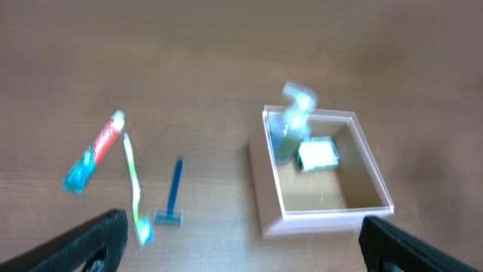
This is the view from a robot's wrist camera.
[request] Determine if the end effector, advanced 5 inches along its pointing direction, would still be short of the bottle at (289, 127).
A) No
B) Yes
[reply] B
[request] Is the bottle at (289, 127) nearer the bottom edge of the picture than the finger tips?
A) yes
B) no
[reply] B
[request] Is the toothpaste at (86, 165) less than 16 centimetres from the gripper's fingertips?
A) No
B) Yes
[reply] A
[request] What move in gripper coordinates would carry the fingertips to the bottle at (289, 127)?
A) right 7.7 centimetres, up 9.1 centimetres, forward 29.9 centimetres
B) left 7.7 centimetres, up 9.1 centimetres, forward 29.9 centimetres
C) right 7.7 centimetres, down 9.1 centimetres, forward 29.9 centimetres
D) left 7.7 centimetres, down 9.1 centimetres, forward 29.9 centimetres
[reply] C
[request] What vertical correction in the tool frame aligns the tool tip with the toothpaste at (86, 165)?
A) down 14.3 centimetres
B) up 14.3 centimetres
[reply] A
